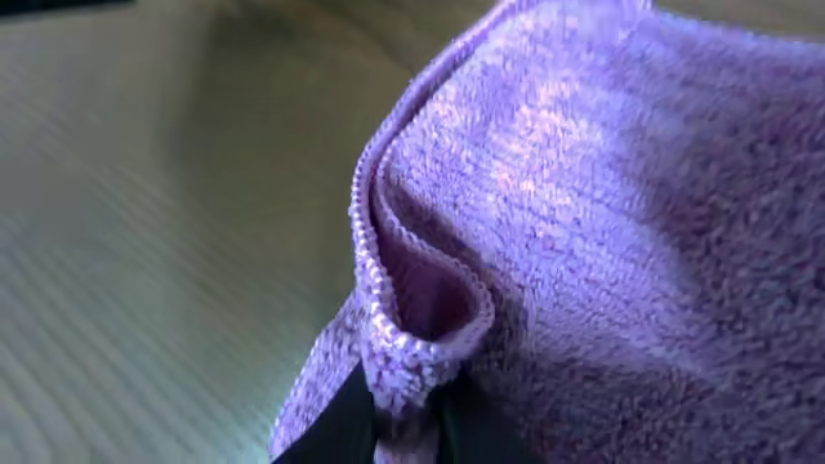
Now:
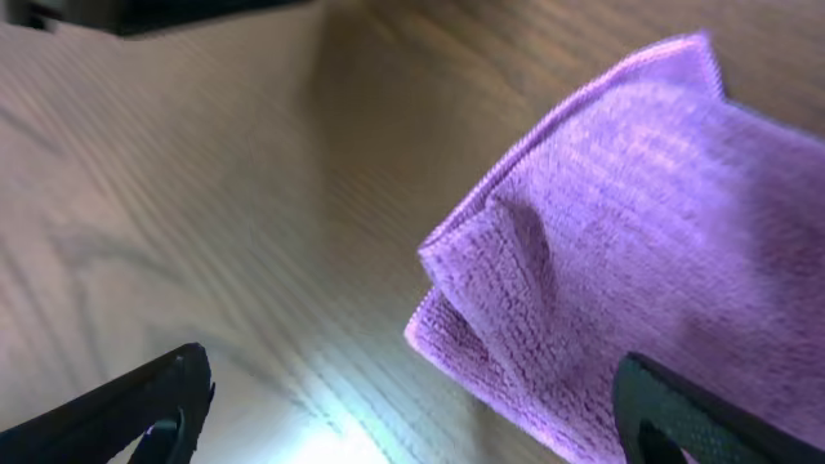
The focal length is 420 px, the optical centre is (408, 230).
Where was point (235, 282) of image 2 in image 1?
[26, 390]
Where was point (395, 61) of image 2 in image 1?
[242, 49]
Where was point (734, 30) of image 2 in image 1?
out of view
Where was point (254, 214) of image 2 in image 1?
[56, 284]
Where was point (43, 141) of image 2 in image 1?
out of view
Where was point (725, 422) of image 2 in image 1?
on the gripper
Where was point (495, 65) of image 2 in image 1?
[375, 41]
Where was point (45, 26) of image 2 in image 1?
moved
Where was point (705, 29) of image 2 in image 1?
out of view
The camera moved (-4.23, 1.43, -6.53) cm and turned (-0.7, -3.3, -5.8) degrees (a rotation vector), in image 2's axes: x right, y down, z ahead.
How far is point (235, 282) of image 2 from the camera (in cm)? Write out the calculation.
Same point in image 1: (26, 390)
Lens distortion: small
Without the rotation = (26, 390) rotated by (0.7, 3.3, 5.8) degrees = (56, 340)
Shift in x = 56 - 235 = -179 px
Pixels from centre = 56 - 408 = -352 px
Depth = (focal length * move right - pixels from centre * move ahead) / shift = (420 * (-4.23) - (-352) * (-6.53)) / (-179) = (-1776.6 - 2298.56) / (-179) = -4075.16 / (-179) = 22.8 cm
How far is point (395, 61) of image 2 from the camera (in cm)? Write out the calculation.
Same point in image 1: (242, 49)
Lens distortion: small
Without the rotation = (242, 49) rotated by (0.7, 3.3, 5.8) degrees = (287, 32)
Shift in x = 287 - 395 = -108 px
Pixels from centre = 287 - 408 = -121 px
Depth = (focal length * move right - pixels from centre * move ahead) / shift = (420 * (-4.23) - (-121) * (-6.53)) / (-108) = (-1776.6 - 790.13) / (-108) = -2566.73 / (-108) = 23.8 cm
